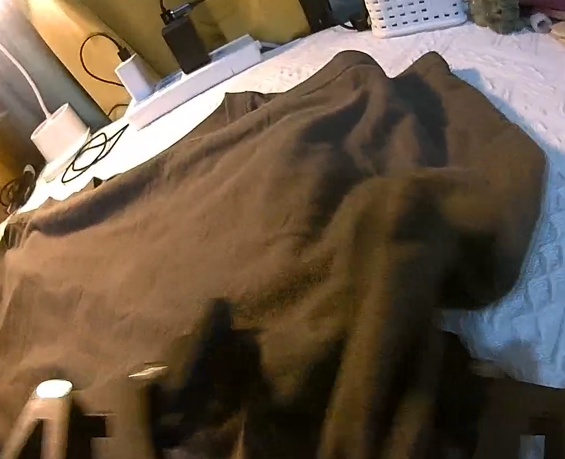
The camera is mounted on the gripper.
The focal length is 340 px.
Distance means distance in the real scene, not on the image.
the point at 484,11 distance from the point at 239,19: 28.8 centimeters
Distance (the point at 434,441, the point at 53,286): 26.1 centimeters
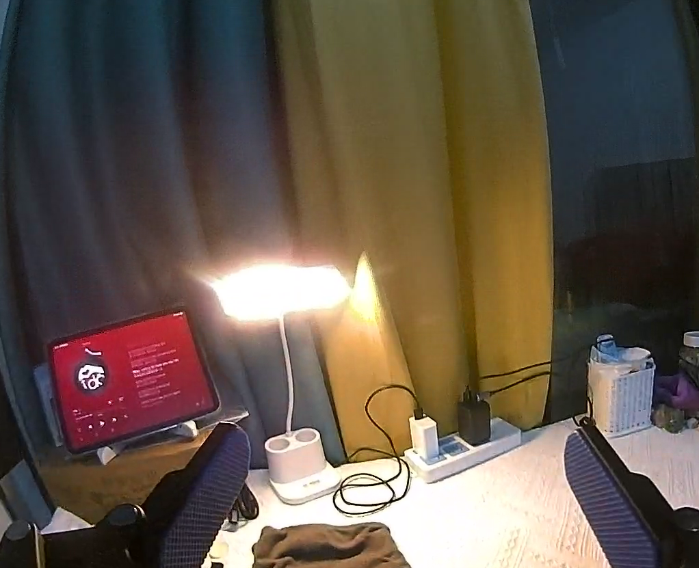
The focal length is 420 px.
the point at 359,273 distance from the point at 425,258: 10.2 centimeters
Distance (the point at 124,47, the point at 310,13): 29.1 centimeters
